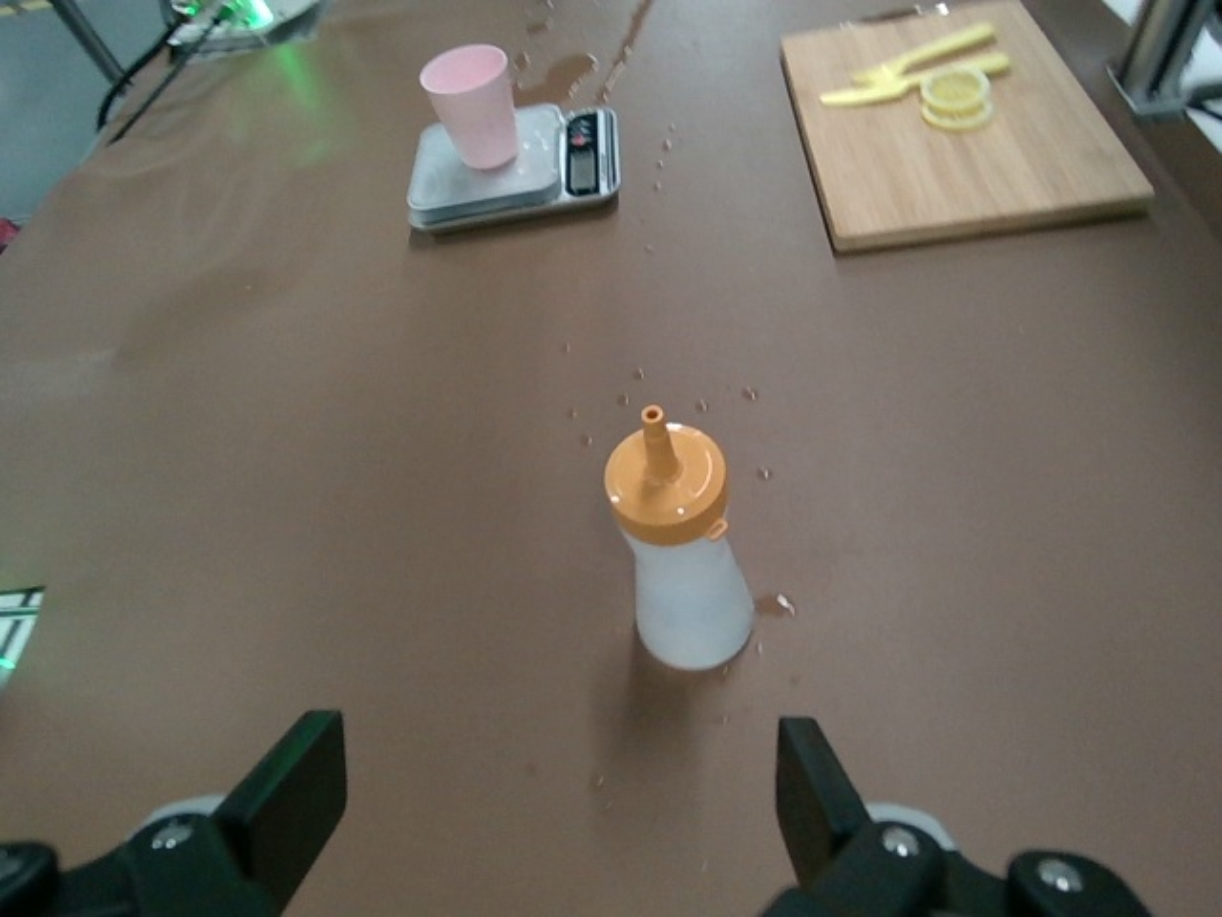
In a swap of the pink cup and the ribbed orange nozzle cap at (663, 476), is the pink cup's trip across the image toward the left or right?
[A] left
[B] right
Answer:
B
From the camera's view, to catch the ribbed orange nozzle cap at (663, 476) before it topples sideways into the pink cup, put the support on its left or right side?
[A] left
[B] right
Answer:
A
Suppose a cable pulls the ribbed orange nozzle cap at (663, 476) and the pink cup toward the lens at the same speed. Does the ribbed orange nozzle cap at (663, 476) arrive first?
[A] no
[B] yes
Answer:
B
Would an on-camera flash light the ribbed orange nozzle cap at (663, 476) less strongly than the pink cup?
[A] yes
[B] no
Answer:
B
